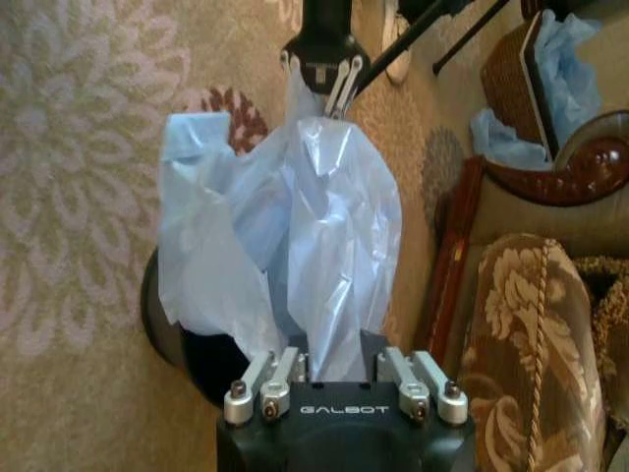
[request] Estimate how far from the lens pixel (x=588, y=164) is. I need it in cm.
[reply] 80.3 centimeters.
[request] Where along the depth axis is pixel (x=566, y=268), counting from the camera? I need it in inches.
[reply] 28.4 inches.
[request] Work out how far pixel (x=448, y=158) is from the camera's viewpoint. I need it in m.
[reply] 1.238 meters.
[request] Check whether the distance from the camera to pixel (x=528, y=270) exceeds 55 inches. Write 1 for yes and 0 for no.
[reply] 0
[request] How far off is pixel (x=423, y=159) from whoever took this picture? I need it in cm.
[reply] 114.0 centimeters.
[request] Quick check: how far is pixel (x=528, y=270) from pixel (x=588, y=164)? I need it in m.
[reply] 0.290 meters.
